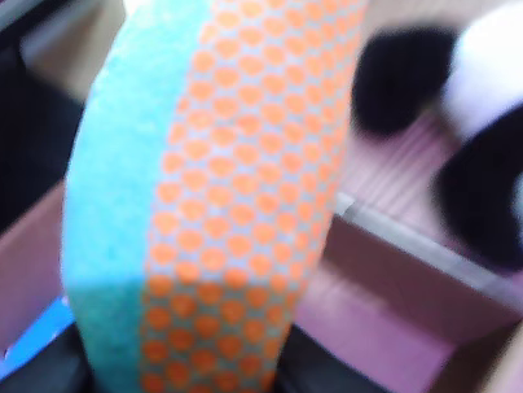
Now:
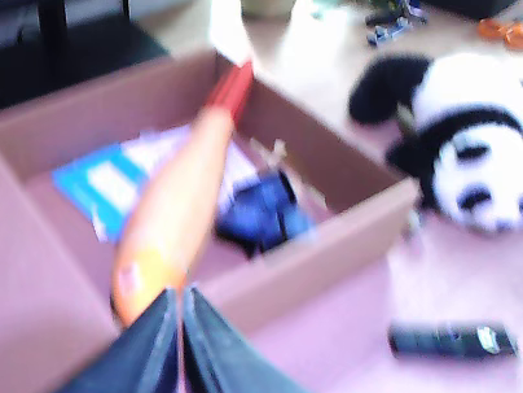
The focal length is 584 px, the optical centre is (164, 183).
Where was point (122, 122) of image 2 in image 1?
[49, 272]
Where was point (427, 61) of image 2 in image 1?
[446, 33]
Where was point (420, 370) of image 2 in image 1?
out of view
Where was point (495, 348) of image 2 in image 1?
out of view
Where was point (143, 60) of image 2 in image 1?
[56, 130]
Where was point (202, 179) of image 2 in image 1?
hidden
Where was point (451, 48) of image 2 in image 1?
out of view
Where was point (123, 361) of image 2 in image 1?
on the gripper
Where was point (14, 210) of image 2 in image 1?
out of view
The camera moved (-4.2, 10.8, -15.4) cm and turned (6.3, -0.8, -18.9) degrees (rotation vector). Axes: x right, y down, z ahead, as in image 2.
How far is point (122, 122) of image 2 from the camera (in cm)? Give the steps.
In image 1: (49, 272)
Lens distortion: small
Without the rotation = (49, 272) rotated by (-6.3, 0.8, 18.9) degrees = (22, 296)
Shift in y = 296 - 122 = 174 px
Pixels from centre = 296 - 183 = 113 px
Depth = (focal length * move down - pixels from centre * move ahead) / shift = (584 * 10.8 - 113 * (-15.4)) / 174 = (6307.2 - (-1740.2)) / 174 = 8047.4 / 174 = 46.2 cm
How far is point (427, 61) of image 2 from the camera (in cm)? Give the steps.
In image 1: (446, 33)
Lens distortion: small
Without the rotation = (446, 33) rotated by (-6.3, 0.8, 18.9) degrees = (475, 197)
Shift in y = 197 - 61 = 136 px
Pixels from centre = 197 - 183 = 14 px
Depth = (focal length * move down - pixels from centre * move ahead) / shift = (584 * 10.8 - 14 * (-15.4)) / 136 = (6307.2 - (-215.6)) / 136 = 6522.8 / 136 = 48.0 cm
